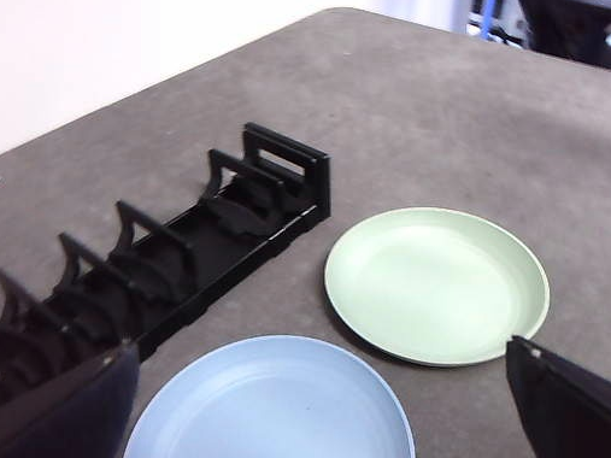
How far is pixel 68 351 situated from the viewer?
1.498 ft

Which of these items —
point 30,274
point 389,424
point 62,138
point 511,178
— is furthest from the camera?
point 62,138

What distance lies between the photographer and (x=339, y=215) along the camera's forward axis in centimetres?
61.0

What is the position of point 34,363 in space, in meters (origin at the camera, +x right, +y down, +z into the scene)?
(-0.219, 0.109, 0.449)

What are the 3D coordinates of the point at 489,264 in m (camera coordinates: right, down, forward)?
(0.181, 0.035, 0.532)

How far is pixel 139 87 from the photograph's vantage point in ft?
2.864

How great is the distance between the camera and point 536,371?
0.114m

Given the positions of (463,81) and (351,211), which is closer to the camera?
(351,211)

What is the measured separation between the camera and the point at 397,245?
56.3cm

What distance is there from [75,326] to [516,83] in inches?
27.45

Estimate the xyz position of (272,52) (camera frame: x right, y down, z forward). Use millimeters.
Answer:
(-56, -307, 966)

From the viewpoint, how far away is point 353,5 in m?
1.207

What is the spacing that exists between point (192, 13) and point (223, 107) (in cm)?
19.2

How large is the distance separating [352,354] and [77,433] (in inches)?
13.57

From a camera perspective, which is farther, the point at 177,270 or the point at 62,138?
the point at 62,138

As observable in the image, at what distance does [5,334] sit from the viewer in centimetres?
46.7

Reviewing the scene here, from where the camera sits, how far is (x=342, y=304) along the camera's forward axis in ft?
1.615

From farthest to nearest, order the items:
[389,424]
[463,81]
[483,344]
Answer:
[463,81]
[483,344]
[389,424]

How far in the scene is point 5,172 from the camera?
2.318 feet

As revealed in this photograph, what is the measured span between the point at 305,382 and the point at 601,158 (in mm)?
478

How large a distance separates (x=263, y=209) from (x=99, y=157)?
26.6 centimetres

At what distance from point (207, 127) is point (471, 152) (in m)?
0.360

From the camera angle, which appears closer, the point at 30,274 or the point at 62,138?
the point at 30,274
